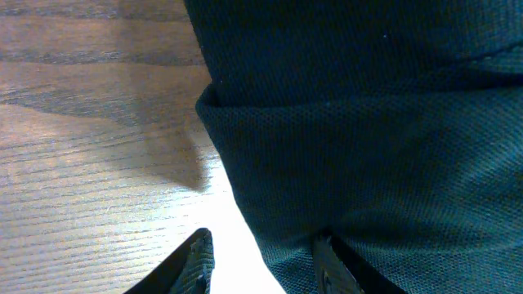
### In the wrist camera, up or down from the end effector centerline, how far is the black garment at (360,104)?
Measured in the wrist cam image, the black garment at (360,104)'s vertical distance from the end effector's aim line is 0.048 m up.

### Depth of the black garment at (360,104) from the viewer?
The distance between the lens and the black garment at (360,104) is 0.080 m.

### how much do we shift the wrist sideways to center the fingers on the black garment at (360,104)
The lateral shift required before the jaws line up with the black garment at (360,104) is 0.030 m right.

